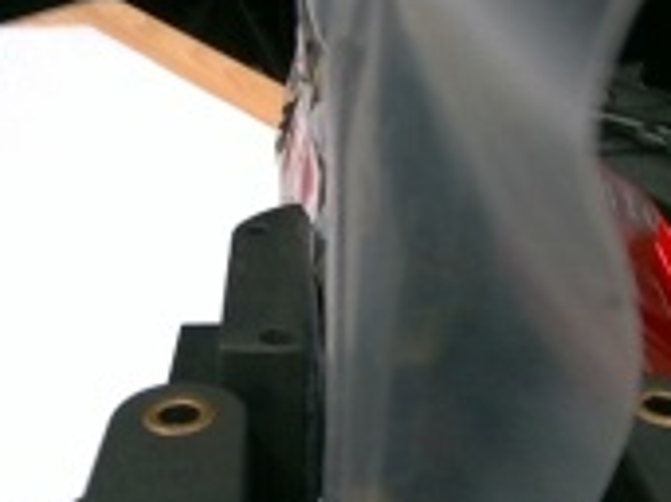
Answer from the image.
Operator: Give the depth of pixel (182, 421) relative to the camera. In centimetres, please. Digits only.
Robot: 7.6
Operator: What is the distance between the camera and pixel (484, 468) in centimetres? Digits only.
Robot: 6.7
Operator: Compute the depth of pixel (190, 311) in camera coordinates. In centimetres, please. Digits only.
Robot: 44.9
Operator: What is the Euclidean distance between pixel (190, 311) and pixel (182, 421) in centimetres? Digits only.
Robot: 37.8
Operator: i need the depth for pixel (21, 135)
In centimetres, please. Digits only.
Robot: 57.3
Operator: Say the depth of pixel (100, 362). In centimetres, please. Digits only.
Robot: 41.6
